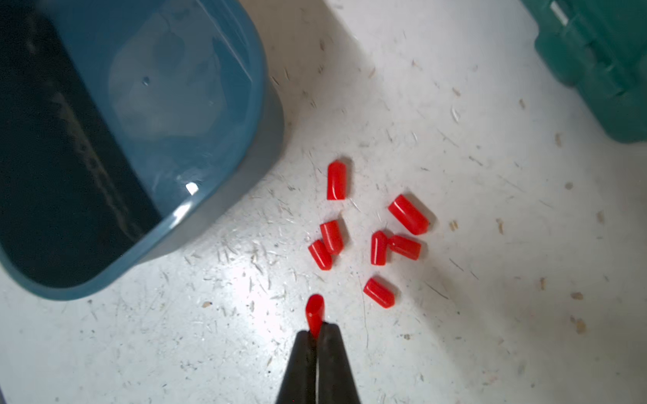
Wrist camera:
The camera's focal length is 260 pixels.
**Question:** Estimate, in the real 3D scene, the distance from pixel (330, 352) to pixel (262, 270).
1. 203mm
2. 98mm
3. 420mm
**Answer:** 2

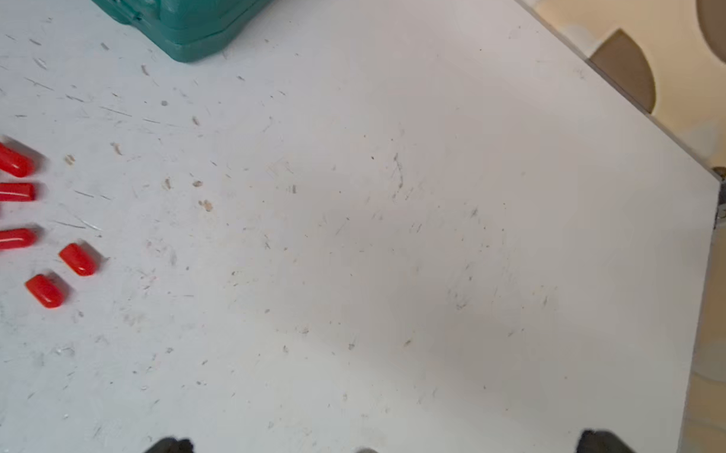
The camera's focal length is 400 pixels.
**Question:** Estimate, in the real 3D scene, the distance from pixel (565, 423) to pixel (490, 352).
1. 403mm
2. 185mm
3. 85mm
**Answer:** 3

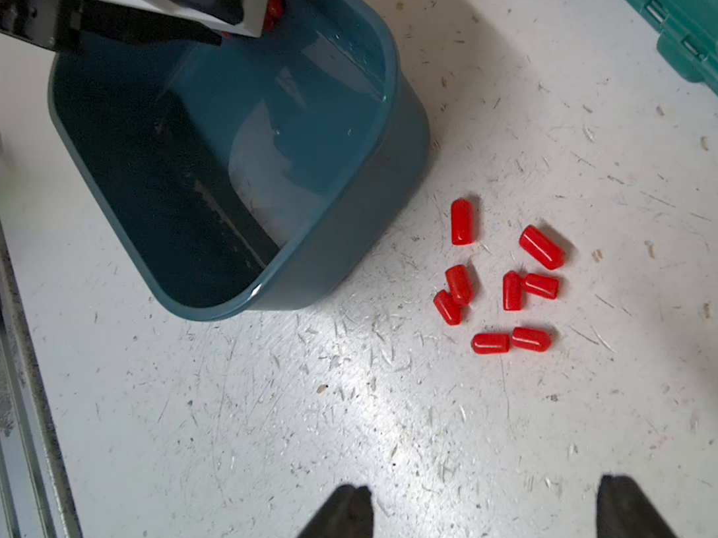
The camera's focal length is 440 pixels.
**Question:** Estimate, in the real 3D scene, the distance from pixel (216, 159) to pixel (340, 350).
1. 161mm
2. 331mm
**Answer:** 1

